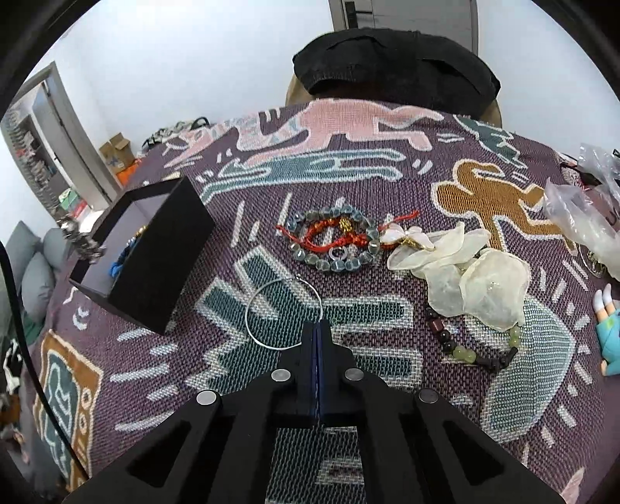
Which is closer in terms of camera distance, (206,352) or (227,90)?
(206,352)

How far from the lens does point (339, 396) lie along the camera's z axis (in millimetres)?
71

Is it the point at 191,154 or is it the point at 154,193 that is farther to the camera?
the point at 191,154

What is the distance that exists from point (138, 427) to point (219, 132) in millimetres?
424

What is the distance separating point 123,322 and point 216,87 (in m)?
1.75

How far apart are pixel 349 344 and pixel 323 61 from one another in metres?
0.54

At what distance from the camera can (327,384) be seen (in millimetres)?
76

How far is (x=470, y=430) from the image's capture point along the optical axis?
0.04 m

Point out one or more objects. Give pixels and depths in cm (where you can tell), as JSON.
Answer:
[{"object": "cloth-covered table", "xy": [349, 175], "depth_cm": 21.9}, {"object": "grey bead bracelet", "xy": [333, 242]}, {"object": "dark bead string", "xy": [464, 352]}, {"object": "plastic bag", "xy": [581, 217]}, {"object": "small figurine", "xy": [610, 330]}, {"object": "black garment", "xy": [395, 66]}]

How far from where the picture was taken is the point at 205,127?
1.165 feet

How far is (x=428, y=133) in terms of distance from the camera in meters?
0.26

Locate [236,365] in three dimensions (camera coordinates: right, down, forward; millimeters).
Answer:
(-47, 60, 133)

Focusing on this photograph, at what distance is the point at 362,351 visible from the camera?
0.418 ft

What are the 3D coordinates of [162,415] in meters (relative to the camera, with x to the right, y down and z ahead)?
(-0.103, 0.101, 0.114)

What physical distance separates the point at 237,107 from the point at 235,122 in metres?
1.42

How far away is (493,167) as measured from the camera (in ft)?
0.67

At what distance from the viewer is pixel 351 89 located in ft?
1.34
